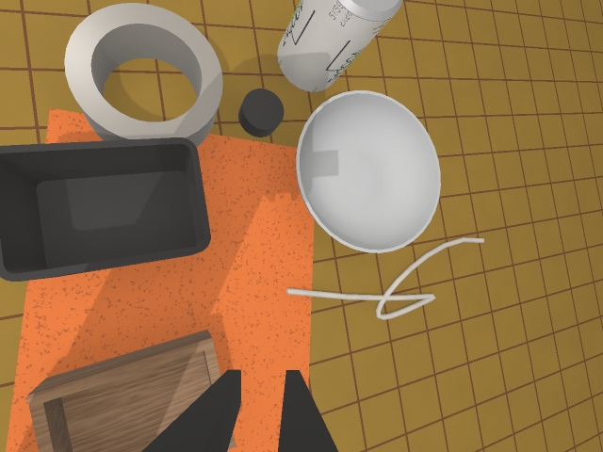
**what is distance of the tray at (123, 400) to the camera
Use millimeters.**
277

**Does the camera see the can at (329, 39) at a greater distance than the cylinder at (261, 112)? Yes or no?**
No

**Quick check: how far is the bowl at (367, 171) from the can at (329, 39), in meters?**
0.138

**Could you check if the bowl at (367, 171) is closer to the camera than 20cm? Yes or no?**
No

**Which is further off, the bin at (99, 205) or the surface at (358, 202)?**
surface at (358, 202)

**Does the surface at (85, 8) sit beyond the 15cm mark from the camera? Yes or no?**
Yes

